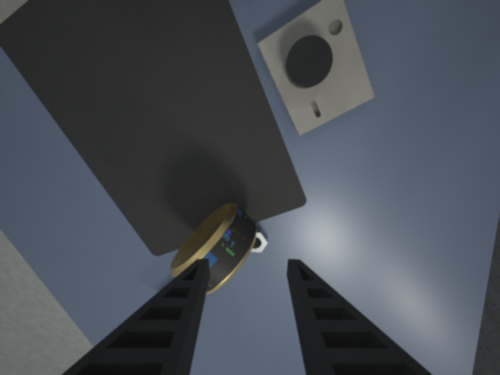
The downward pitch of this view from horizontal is 68 deg.
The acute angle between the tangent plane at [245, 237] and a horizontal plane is 67 deg.
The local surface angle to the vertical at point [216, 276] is 76 deg.
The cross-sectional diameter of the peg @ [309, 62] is 3 cm.
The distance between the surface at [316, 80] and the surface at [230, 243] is 14 cm.
